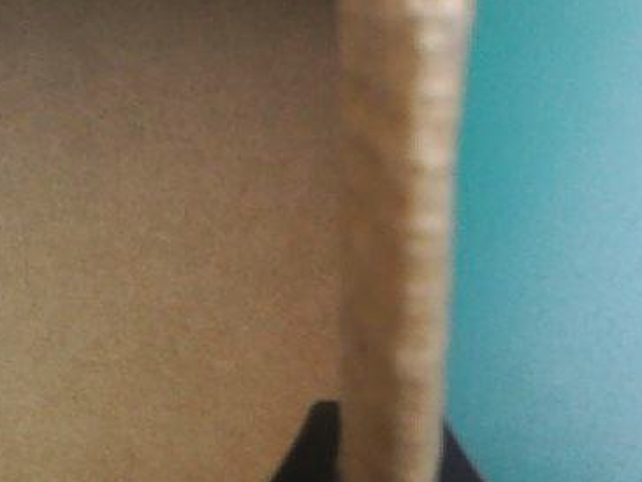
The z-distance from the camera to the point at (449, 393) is 40.2 centimeters.
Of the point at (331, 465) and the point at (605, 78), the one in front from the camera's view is the point at (331, 465).
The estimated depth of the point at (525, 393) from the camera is 39.1 centimeters.
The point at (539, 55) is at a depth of 46.7 centimeters.
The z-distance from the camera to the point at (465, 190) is 44.5 centimeters.
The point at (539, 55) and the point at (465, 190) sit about 9.0 centimeters from each other.
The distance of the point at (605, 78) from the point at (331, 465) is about 39.6 centimeters.
